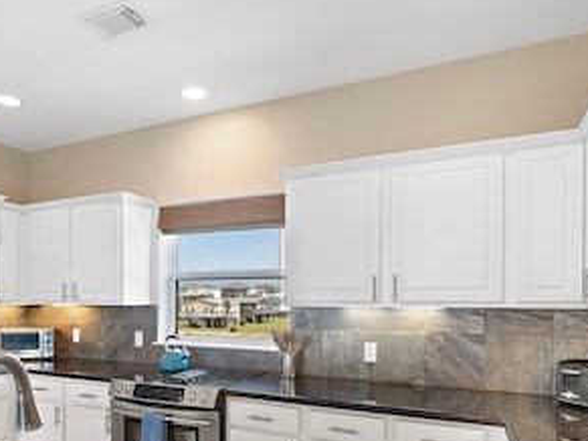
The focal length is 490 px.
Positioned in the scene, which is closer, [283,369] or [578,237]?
[578,237]

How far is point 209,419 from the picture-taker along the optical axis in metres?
2.62

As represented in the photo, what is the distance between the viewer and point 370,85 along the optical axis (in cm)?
339

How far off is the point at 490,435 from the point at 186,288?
2.45m

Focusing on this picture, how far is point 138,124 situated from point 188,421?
2436 mm

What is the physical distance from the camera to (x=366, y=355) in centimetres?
306

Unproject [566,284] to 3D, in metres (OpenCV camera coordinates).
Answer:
(1.30, 0.33, 2.49)

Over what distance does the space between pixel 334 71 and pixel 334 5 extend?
716 mm

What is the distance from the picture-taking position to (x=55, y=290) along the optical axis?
3.73m

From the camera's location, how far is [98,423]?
300cm

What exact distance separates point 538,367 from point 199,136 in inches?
109

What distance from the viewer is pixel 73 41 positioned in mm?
2759

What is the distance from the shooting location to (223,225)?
12.0ft

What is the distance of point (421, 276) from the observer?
277 centimetres

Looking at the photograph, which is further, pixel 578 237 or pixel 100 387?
pixel 100 387

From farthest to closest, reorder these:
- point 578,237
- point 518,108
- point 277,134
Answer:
point 277,134, point 518,108, point 578,237

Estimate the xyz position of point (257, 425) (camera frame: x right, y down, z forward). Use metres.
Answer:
(-0.21, 1.14, 2.55)

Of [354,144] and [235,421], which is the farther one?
[354,144]

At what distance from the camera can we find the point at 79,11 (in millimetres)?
2476

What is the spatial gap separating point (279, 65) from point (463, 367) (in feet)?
6.90

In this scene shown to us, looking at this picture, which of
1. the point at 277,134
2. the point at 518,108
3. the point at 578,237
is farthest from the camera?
the point at 277,134

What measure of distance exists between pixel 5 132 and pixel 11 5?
198 cm

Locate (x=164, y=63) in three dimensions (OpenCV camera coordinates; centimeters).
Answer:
(-80, -91, 303)
